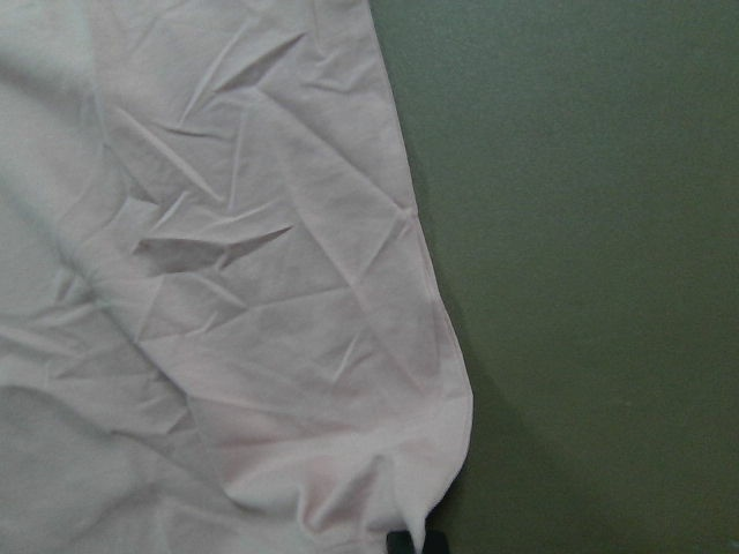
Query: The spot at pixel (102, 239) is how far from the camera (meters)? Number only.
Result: 0.212
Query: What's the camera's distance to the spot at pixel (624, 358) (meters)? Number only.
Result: 0.186
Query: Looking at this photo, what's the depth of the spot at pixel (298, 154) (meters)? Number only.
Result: 0.204
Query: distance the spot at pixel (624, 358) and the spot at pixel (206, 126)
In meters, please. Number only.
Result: 0.177
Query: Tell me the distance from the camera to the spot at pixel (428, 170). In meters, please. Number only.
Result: 0.197
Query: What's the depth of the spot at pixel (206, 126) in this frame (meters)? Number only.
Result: 0.209
